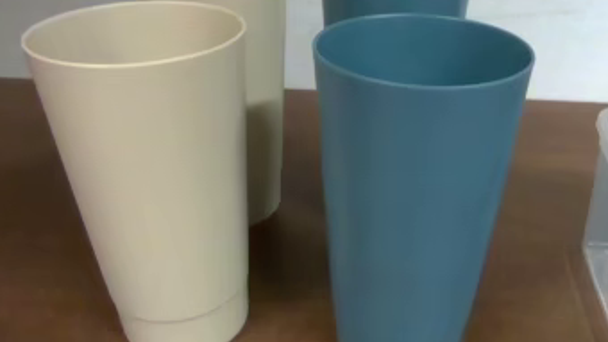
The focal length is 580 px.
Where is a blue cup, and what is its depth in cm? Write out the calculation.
Position in the image: (426, 237)
Edge pixels: (324, 198), (499, 198)
Span in pixels = 499 - 324 = 175 px
Real span: about 7.5 cm
Depth = focal length * real span / span in pixels = 580 * 7.5 / 175 = 24.9 cm
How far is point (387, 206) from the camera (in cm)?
23.3
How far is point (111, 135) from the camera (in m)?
0.226
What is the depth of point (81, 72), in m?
0.208
